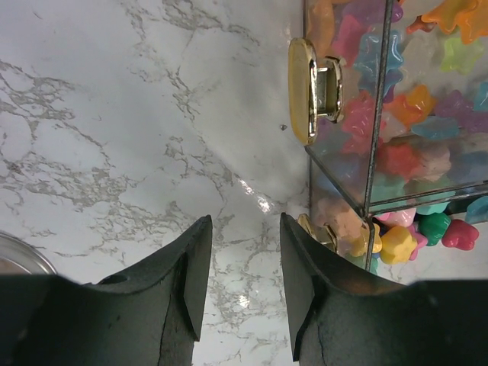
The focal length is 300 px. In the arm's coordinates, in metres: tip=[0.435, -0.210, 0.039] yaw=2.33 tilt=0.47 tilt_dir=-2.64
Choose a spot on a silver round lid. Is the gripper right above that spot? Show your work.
Silver round lid: pixel (19, 258)
Going straight down, the gripper lands at: (239, 198)
Error right in the image ≈ -0.121 m
Error up in the image ≈ -0.023 m
Image right, in the arm's axes = (cos(yaw), sin(yaw)) = (cos(2.33), sin(2.33)) = (-0.688, 0.725)
Image up, in the arm's axes = (-sin(yaw), cos(yaw)) = (-0.725, -0.688)
Move = error right * image right + error up * image up = -0.121 * (-0.688, 0.725) + (-0.023) * (-0.725, -0.688) = (0.100, -0.072) m
Target = tip + move = (0.435, -0.210) + (0.100, -0.072) = (0.535, -0.282) m
Distance to move = sqrt(0.100^2 + (-0.072)^2) = 0.123 m
Lined up (within 0.02 m)? 0.123 >= 0.02, so no
